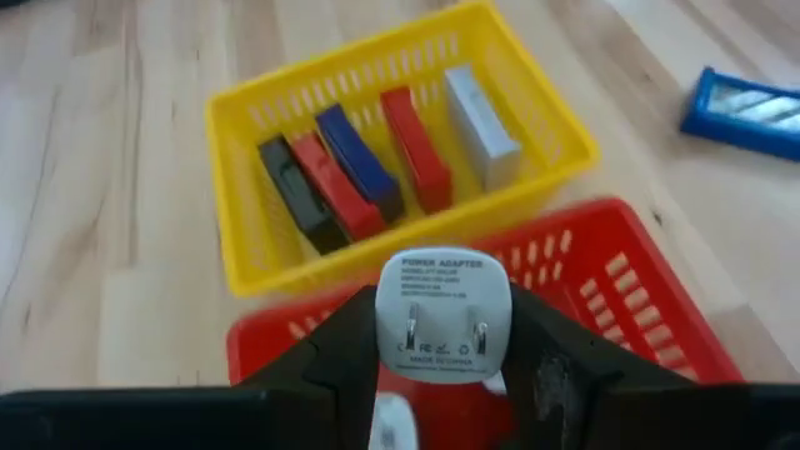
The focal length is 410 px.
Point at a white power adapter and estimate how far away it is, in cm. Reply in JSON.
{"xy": [443, 300], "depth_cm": 8.8}
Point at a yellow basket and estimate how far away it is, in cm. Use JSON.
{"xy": [463, 35], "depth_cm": 21.3}
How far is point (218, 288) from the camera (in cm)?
21.9
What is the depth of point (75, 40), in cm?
34.3
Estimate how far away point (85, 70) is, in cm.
32.2
